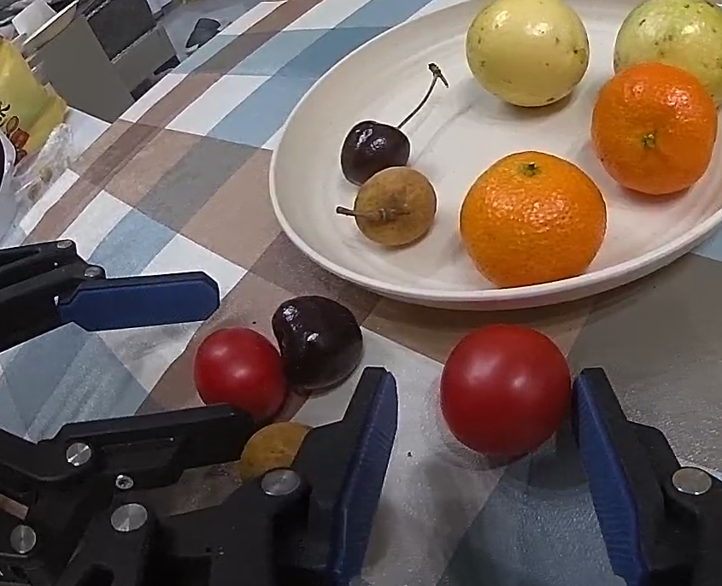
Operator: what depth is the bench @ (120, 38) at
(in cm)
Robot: About 161.8 cm.
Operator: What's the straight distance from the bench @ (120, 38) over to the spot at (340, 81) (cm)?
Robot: About 181.9 cm.
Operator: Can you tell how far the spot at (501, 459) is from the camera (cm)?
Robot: About 13.7 cm.
